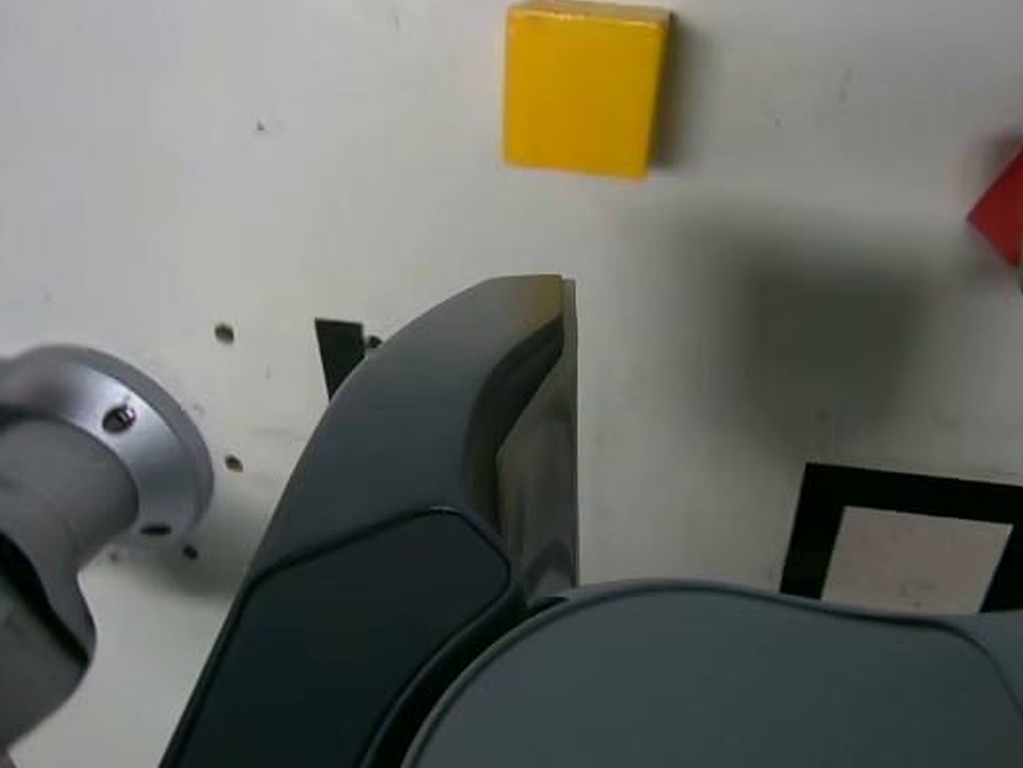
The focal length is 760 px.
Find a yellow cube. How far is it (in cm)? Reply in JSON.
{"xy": [582, 59], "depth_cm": 19.2}
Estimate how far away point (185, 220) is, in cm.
27.8
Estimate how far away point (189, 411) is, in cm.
32.1
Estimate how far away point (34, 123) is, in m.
0.269
